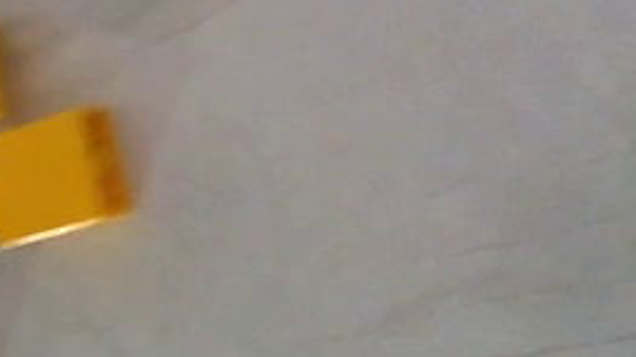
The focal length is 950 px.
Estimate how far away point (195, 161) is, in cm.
25.8
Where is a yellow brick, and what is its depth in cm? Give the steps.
Pixel: (46, 173)
Edges: (34, 123), (63, 231)
Size in pixels = √((63 − 34)² + (231 − 123)²) = 112 px
Actual size ≈ 3.1 cm
Depth = focal length × actual size / size in pixels = 950 × 3.1 / 112 = 26.3 cm
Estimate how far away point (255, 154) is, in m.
0.25
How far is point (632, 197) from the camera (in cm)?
21.6
